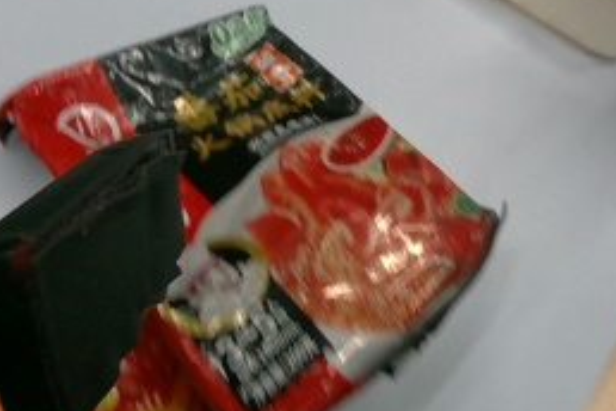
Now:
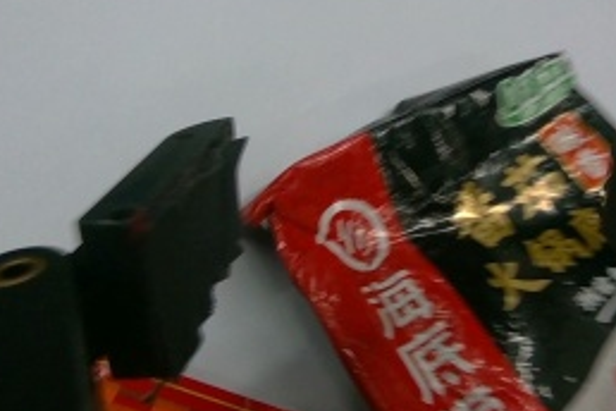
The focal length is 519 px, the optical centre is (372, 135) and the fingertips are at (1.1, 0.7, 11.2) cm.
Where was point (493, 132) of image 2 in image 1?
[207, 58]
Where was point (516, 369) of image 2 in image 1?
[197, 188]
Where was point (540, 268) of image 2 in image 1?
[232, 136]
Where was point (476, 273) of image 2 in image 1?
[184, 144]
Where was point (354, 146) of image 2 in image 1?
[87, 70]
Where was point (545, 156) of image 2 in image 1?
[249, 71]
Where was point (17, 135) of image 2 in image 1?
out of view
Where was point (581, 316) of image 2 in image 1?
[249, 156]
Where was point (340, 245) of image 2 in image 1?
[77, 131]
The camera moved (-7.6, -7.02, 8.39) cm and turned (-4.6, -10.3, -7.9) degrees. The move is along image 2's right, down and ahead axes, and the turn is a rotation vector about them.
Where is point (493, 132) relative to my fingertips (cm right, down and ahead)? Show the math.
Match in image 1: (207, 58)
Lens distortion: small
With the camera's turn undone = (207, 58) rotated by (4.6, 10.3, 7.9) degrees = (318, 3)
Parallax in x = 318 - 493 = -175 px
Pixels from centre = 318 - 372 = -54 px
Depth = (focal length · move right - pixels from centre · move ahead) / parallax = (519 · (-7.6) - (-54) · 8.39) / (-175) = (-3944.4 - (-453.06)) / (-175) = -3491.34 / (-175) = 20.0 cm
Right of the camera = (x - centre x) · depth / focal length = (493 - 372) · 20.0 / 519 = 4.7 cm
Down from the camera = (y - centre y) · depth / focal length = (132 - 135) · 20.0 / 519 = -0.1 cm
From the fingertips = (right, down, depth) - fingertips = (4.7, -0.1, 20.0) - (1.1, 0.7, 11.2) = (3.6, -0.8, 8.8) cm
Between the fingers? no
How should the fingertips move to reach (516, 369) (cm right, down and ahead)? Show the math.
Match in image 1: (197, 188)
Lens distortion: small
With the camera's turn undone = (197, 188) rotated by (4.6, 10.3, 7.9) degrees = (294, 128)
Parallax in y = 128 - 369 = -241 px
Pixels from centre = 128 - 135 = -7 px
Depth = (focal length · move down - pixels from centre · move ahead) / parallax = (519 · (-7.02) - (-7) · 8.39) / (-241) = (-3643.38 - (-58.73)) / (-241) = -3584.65 / (-241) = 14.9 cm
Right of the camera = (x - centre x) · depth / focal length = (516 - 372) · 14.9 / 519 = 4.1 cm
Down from the camera = (y - centre y) · depth / focal length = (369 - 135) · 14.9 / 519 = 6.7 cm
From the fingertips = (right, down, depth) - fingertips = (4.1, 6.7, 14.9) - (1.1, 0.7, 11.2) = (3.0, 6.0, 3.7) cm
Between the fingers? no
